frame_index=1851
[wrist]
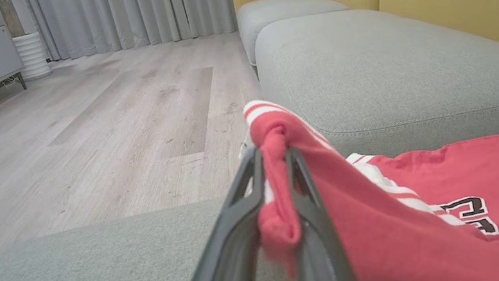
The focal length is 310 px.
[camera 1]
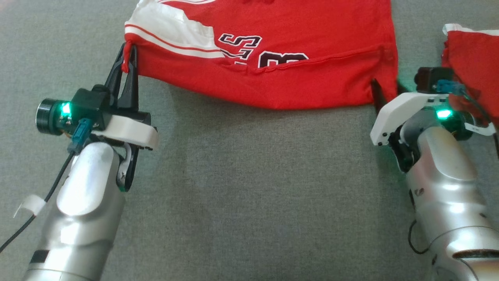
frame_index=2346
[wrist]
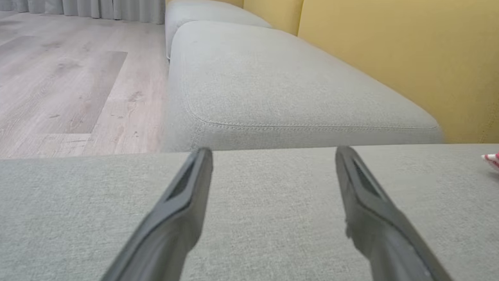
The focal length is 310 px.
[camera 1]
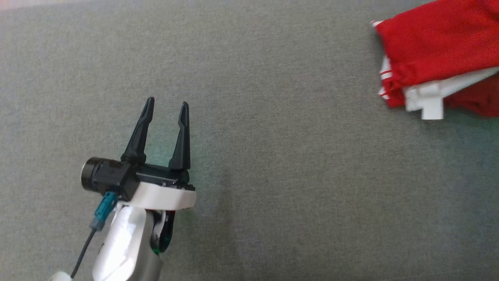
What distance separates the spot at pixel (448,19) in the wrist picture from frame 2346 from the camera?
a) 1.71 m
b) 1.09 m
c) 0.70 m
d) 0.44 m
c

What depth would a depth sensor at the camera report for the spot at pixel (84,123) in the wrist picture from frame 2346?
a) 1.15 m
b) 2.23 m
a

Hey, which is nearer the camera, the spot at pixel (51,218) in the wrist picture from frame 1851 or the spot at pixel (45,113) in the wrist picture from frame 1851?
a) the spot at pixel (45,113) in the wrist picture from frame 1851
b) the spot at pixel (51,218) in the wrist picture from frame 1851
b

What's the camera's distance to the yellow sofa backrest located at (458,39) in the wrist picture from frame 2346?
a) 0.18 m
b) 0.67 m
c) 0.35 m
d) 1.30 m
b

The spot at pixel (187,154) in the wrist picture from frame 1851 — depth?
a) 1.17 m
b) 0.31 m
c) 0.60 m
a

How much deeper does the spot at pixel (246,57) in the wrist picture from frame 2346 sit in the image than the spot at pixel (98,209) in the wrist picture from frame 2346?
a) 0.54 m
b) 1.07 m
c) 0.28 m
a

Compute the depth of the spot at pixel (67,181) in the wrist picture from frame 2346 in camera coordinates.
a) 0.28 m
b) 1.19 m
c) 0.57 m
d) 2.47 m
a

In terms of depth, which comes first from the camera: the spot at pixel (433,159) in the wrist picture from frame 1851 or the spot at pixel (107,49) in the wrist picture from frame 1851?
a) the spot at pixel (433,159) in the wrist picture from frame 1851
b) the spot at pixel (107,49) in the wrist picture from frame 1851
a

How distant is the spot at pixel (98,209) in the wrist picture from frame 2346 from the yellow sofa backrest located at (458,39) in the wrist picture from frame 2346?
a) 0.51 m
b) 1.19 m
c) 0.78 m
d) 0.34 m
c

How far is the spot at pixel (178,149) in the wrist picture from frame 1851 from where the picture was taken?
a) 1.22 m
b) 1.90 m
a

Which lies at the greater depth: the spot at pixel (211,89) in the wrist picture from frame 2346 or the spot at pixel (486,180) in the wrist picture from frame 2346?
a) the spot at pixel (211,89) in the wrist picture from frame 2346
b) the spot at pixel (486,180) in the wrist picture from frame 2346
a

